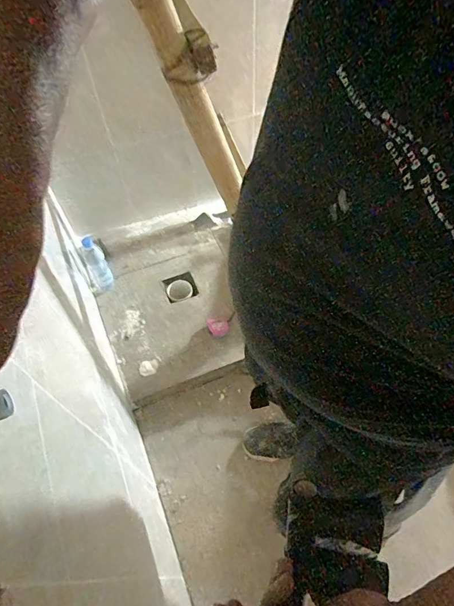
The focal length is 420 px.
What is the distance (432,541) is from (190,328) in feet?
3.199

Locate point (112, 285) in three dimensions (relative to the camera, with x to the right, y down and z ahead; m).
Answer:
(-0.403, -0.060, 1.492)

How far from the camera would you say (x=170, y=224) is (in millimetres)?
1693

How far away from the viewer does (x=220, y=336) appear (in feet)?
4.543

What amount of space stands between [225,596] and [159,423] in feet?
1.692

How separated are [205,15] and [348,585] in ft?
4.709

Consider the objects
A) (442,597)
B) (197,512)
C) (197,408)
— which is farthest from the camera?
(197,408)

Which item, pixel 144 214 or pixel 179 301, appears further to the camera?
pixel 144 214

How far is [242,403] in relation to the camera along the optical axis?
1367 mm

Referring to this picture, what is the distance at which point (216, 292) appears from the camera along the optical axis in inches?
59.48

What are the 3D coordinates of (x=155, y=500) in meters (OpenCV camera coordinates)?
(-0.202, 0.561, 1.145)

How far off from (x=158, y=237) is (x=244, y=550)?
44.84 inches

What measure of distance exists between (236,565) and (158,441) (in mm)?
418

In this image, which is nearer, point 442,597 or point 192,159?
point 442,597

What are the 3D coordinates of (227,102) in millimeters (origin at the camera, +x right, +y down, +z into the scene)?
(1, -728, 1588)

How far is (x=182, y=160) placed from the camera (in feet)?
5.257

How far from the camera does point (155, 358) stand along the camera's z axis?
135.3cm

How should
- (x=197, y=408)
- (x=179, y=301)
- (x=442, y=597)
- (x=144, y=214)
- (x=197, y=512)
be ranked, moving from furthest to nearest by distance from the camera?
(x=144, y=214) > (x=179, y=301) > (x=197, y=408) > (x=197, y=512) > (x=442, y=597)

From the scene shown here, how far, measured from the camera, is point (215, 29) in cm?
133.9

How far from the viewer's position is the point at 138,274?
5.118 feet

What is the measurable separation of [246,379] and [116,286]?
0.568 m

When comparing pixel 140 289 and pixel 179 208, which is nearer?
pixel 140 289

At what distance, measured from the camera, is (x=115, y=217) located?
1592 mm
